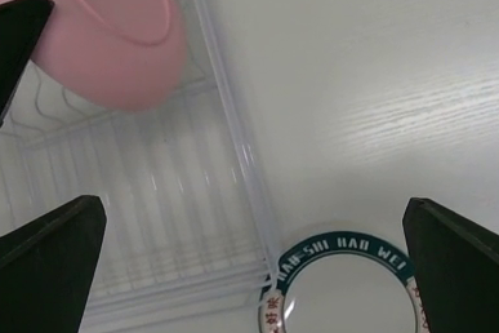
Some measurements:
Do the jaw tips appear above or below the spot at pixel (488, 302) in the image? above
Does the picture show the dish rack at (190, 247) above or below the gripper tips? below
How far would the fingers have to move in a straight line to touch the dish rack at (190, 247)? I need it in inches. 16.9 in
